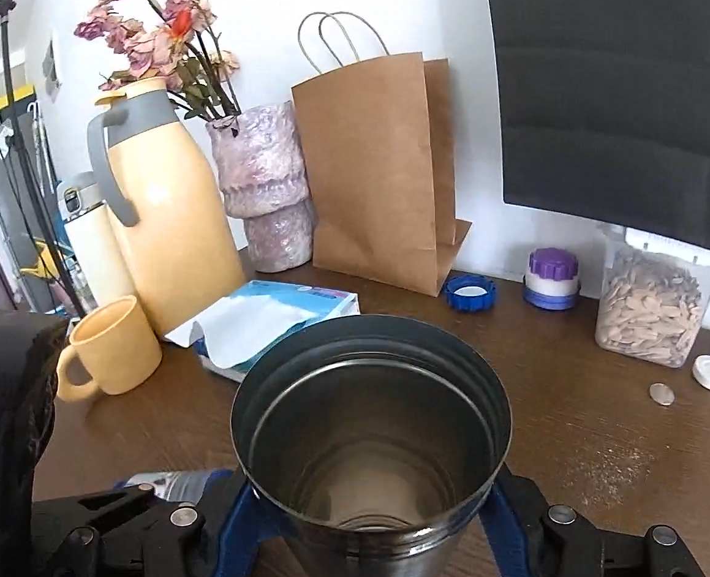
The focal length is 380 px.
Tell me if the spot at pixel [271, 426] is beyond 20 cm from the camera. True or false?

false

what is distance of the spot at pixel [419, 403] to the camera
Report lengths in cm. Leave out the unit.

11

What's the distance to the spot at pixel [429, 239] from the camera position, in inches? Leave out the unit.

15

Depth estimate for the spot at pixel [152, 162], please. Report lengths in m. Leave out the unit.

0.34

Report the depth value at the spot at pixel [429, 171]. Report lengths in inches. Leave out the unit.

14

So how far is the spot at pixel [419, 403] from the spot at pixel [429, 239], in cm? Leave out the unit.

30

